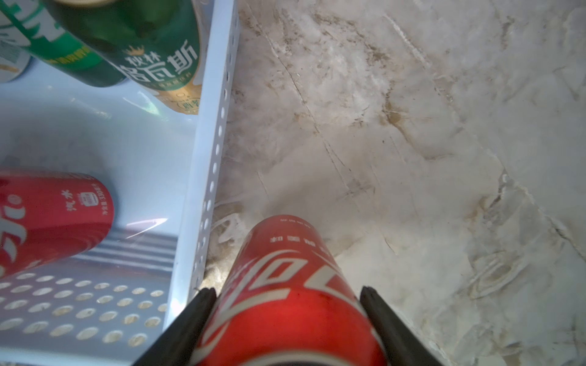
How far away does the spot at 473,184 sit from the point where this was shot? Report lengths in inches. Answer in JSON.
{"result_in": 8.4}

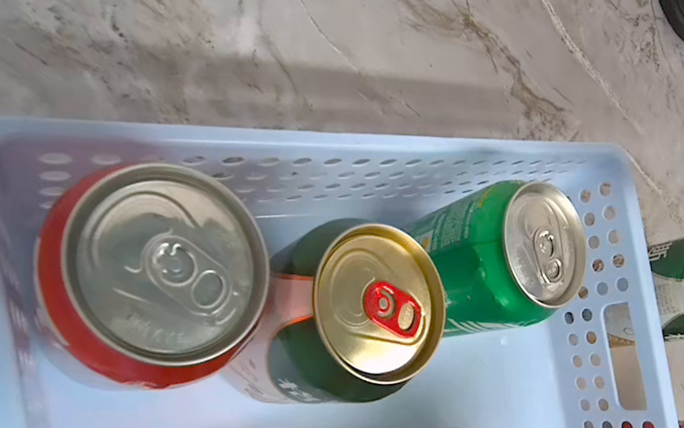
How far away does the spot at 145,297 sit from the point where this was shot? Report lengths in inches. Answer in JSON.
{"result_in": 6.3}

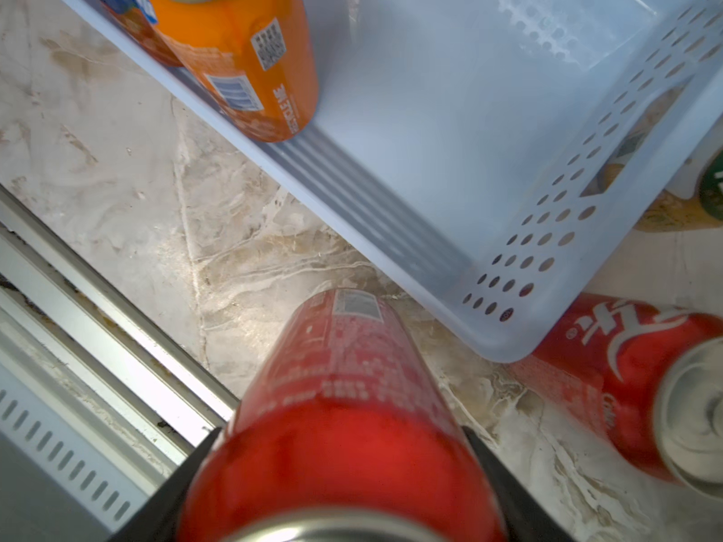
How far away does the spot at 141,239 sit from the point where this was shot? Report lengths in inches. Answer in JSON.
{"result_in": 8.4}

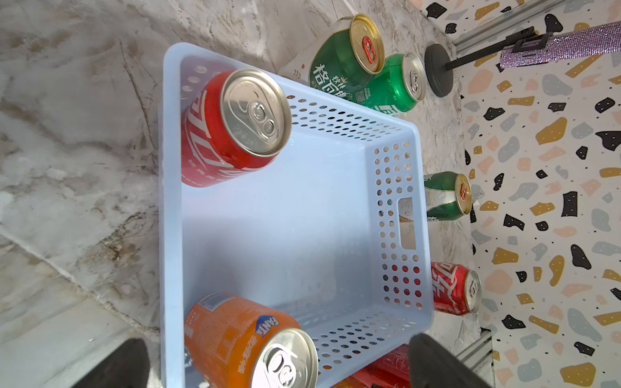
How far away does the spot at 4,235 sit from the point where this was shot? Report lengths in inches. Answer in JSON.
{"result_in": 6.1}

